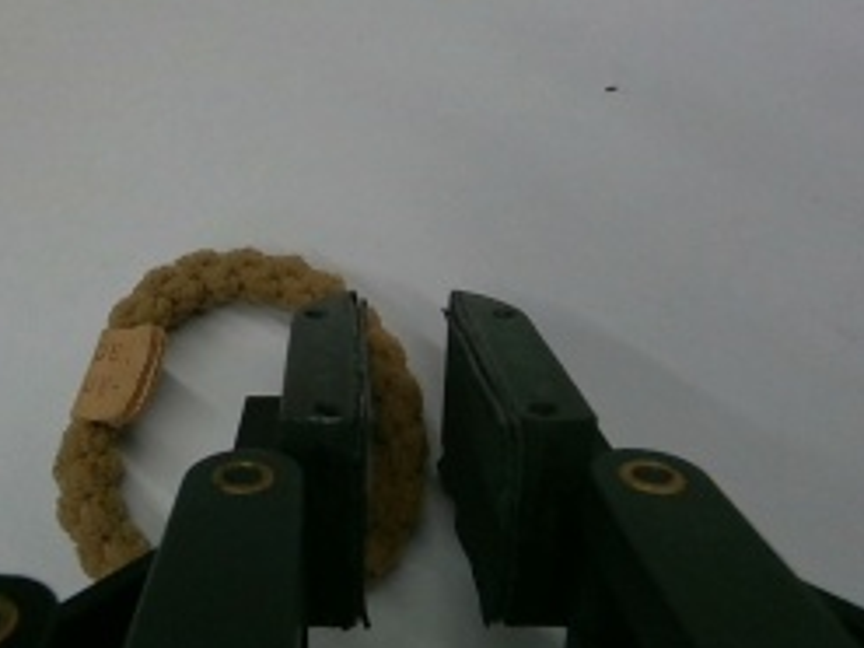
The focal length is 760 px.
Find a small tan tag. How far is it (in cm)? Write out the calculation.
Pixel: (120, 380)
Opposite edges: (103, 420), (140, 326)
Size in the image = √((140 − 103)² + (420 − 326)²) = 101 px
Actual size ≈ 1.6 cm
Distance from the camera = focal length × actual size / size in the image = 760 × 1.6 / 101 = 12.0 cm
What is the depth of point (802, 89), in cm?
13.3
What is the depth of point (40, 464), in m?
0.119
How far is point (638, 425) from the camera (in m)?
0.113
